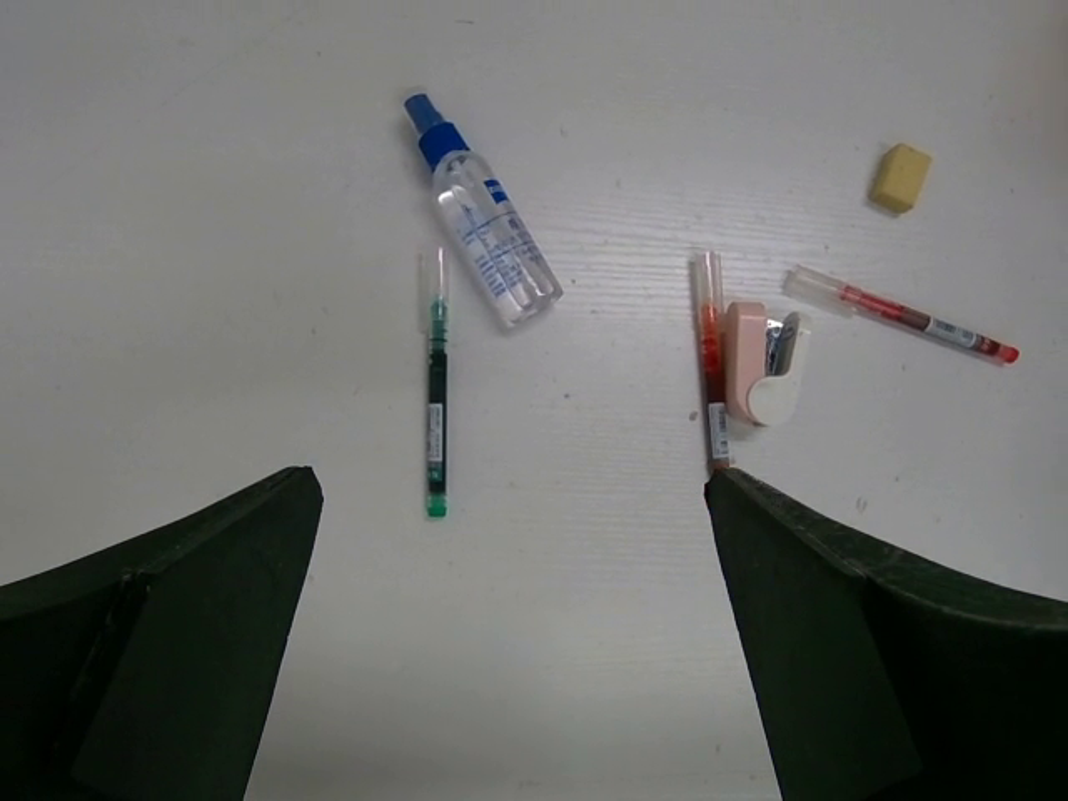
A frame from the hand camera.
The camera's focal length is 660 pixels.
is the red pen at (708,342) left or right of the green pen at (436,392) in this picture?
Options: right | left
right
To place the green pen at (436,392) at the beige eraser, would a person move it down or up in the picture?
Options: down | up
up
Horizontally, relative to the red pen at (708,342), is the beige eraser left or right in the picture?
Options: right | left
right
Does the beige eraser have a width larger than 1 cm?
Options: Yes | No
Yes
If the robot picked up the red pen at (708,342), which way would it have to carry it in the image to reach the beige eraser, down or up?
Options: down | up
up
